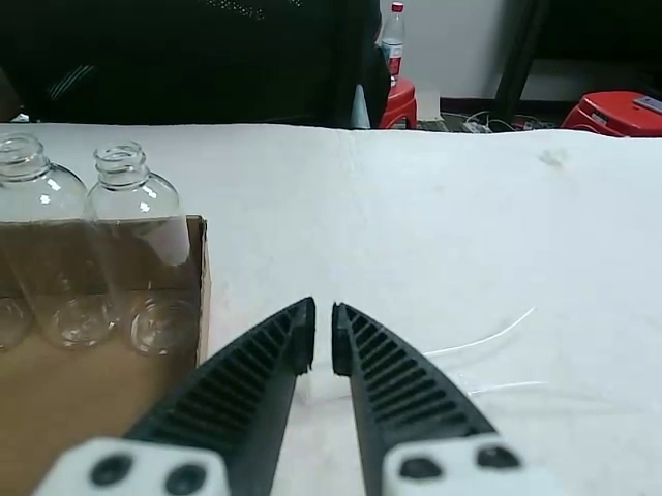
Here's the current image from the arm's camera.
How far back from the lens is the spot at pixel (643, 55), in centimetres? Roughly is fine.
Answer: 189
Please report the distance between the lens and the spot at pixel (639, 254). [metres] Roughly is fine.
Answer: 0.35
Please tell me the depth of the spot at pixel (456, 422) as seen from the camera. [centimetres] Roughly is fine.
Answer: 9
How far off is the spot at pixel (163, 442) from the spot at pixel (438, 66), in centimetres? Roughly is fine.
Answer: 210
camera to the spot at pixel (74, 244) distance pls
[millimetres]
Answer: 234
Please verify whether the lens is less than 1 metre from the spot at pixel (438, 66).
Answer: nope
